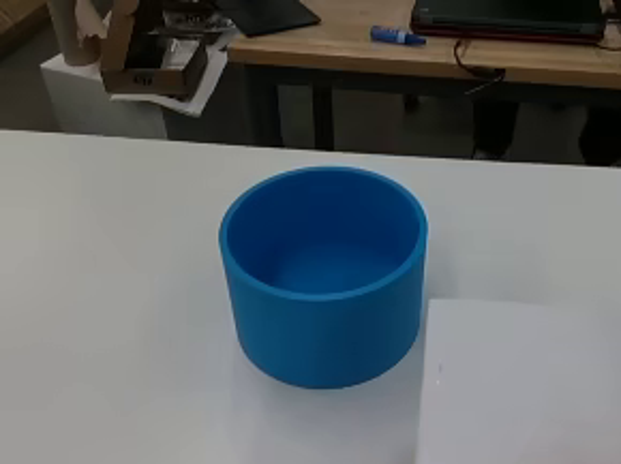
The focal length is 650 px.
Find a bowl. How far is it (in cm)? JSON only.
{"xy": [320, 274], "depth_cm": 60.7}
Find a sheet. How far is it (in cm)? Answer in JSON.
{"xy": [536, 407], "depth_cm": 30.1}
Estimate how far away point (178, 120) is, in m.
1.629
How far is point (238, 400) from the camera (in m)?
0.514
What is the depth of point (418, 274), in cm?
49.7
